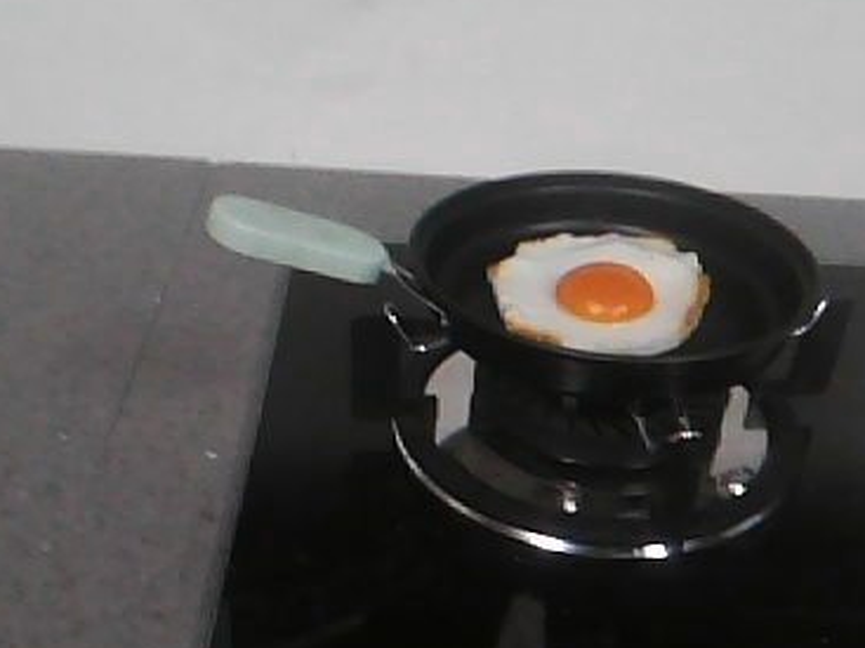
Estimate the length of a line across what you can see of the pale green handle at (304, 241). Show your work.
True span ≈ 6.7 cm
Edges: (208, 217), (393, 264)
Span in pixels = sqrt((393 - 208)^2 + (264 - 217)^2) = 191 px
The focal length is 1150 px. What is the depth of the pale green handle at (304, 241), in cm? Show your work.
Depth = focal length * true span / span in pixels = 1150 * 6.7 / 191 = 40.3 cm
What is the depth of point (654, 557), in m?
0.45
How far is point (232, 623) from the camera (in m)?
0.41
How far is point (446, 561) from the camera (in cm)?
44.3
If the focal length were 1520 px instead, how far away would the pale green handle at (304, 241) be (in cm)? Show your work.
Depth = focal length * true span / span in pixels = 1520 * 6.7 / 191 = 53.3 cm
